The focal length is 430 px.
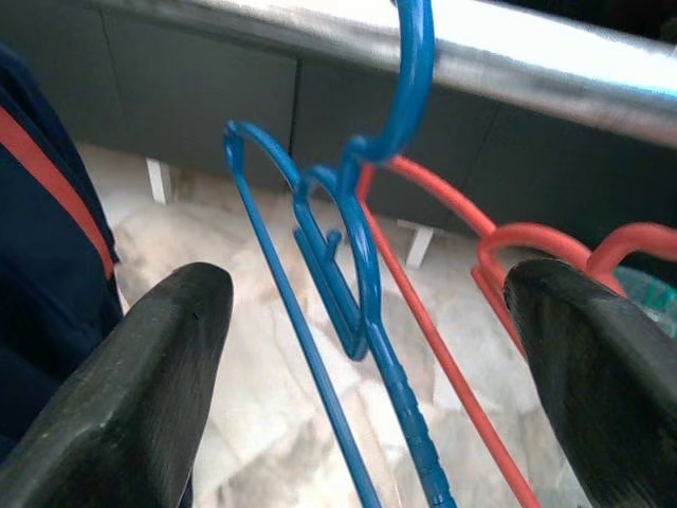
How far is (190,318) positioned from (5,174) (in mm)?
199

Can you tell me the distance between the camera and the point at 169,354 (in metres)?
0.065

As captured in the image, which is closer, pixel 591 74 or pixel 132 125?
pixel 591 74

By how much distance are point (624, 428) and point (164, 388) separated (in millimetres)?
68

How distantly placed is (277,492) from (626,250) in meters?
0.796

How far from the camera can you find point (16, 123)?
0.215m

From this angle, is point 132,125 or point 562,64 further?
point 132,125

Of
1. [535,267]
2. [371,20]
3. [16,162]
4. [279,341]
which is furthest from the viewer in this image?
[279,341]

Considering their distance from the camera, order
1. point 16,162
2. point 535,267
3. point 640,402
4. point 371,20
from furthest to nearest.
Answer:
point 16,162 > point 371,20 > point 535,267 > point 640,402

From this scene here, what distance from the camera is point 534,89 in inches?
4.36

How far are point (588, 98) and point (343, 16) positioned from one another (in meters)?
0.067

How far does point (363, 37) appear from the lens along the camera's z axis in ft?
0.384

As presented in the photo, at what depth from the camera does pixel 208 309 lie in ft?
0.267

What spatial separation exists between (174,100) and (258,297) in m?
0.472

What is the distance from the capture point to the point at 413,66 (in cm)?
8.6

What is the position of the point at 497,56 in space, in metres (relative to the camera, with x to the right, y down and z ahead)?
(0.039, -0.050, 0.106)

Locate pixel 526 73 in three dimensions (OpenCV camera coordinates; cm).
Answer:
(4.7, -4.6, 10.7)

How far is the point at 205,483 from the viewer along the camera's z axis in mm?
758

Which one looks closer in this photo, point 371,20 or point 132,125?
point 371,20

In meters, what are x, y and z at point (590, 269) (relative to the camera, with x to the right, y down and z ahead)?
(0.081, 0.005, 0.138)

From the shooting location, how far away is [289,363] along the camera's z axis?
932 millimetres

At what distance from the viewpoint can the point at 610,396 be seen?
6.5 centimetres

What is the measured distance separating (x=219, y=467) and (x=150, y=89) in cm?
74.2
